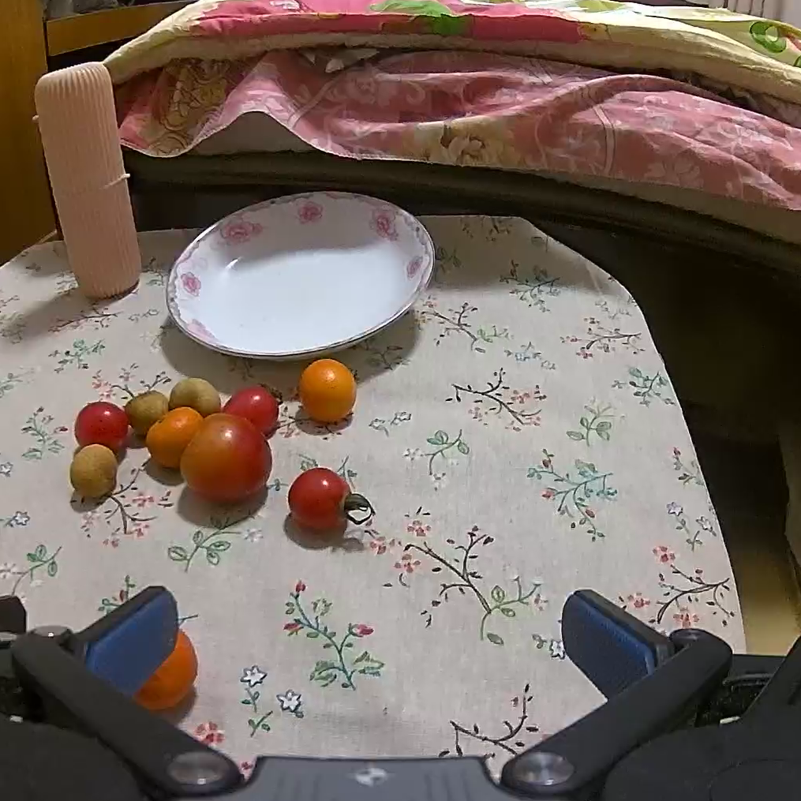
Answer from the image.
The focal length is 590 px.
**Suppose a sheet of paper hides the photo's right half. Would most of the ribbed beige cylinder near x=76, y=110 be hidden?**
No

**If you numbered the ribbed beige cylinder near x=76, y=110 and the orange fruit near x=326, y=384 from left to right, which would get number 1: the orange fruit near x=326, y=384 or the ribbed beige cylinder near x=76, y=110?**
The ribbed beige cylinder

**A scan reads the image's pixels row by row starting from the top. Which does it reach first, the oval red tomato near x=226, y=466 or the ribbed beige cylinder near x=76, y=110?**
The ribbed beige cylinder

